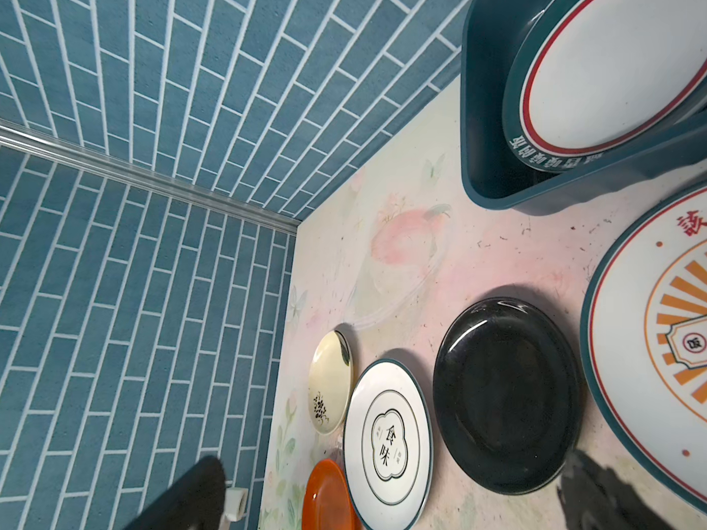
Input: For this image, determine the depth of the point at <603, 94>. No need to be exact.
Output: approx. 25 centimeters
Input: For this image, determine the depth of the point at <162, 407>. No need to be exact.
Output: approx. 75 centimeters
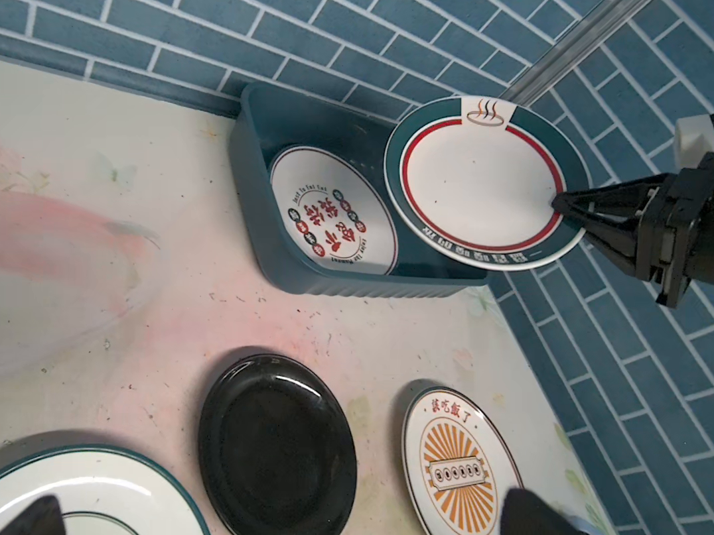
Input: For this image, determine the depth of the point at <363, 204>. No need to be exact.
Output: approx. 60 centimeters
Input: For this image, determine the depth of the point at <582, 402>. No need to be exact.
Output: approx. 76 centimeters
